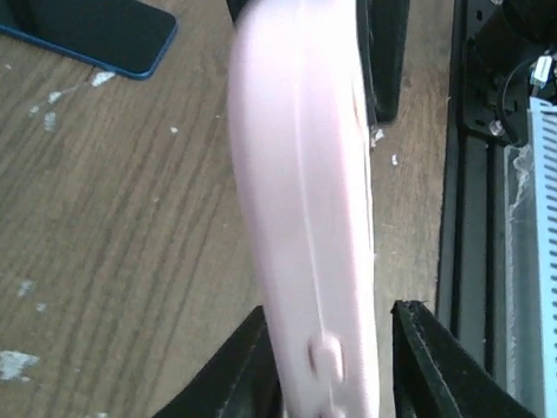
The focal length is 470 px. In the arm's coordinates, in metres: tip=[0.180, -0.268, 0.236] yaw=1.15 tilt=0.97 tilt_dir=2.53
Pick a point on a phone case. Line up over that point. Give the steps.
Phone case: pixel (308, 192)
Going straight down, the gripper lands at: (241, 390)
Gap right in the image: about -0.018 m (measured parallel to the ground, though from here the point appears right of the landing spot)
Gap up in the image: about 0.002 m
Image right, in the arm's axes = (cos(yaw), sin(yaw)) = (cos(1.15), sin(1.15)) = (0.408, 0.913)
Image up, in the arm's axes = (-sin(yaw), cos(yaw)) = (-0.913, 0.408)
Move = gap right * image right + gap up * image up = -0.018 * (0.408, 0.913) + 0.002 * (-0.913, 0.408) = (-0.009, -0.016) m
Goal = tip + move = (0.180, -0.268) + (-0.009, -0.016) = (0.171, -0.284) m
Length of the move = sqrt((-0.009)^2 + (-0.016)^2) = 0.018 m
Lined up before moving (within 0.02 m)? 0.018 < 0.02, so yes
